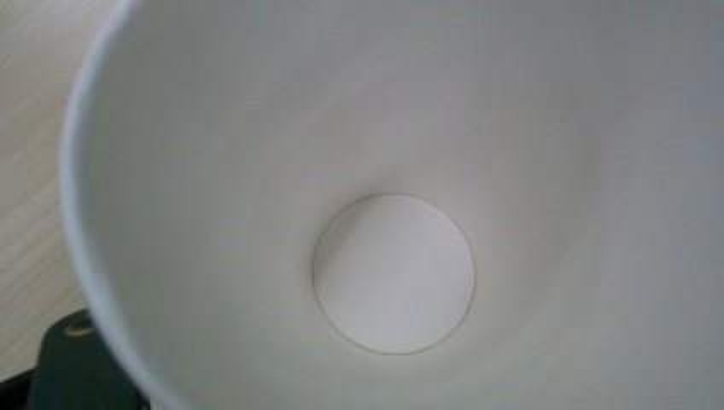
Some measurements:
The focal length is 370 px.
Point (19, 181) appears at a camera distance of 161 millimetres.
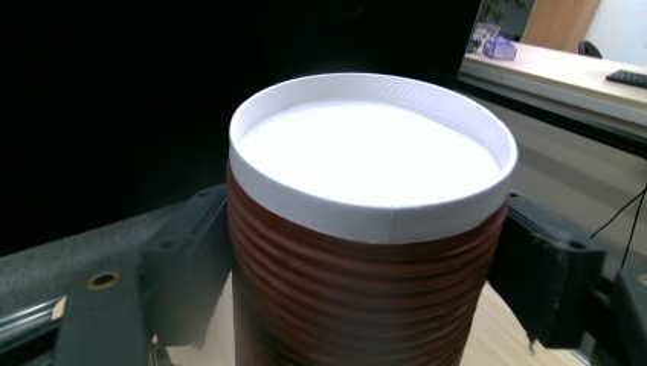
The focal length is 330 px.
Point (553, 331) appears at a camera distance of 72 millimetres.
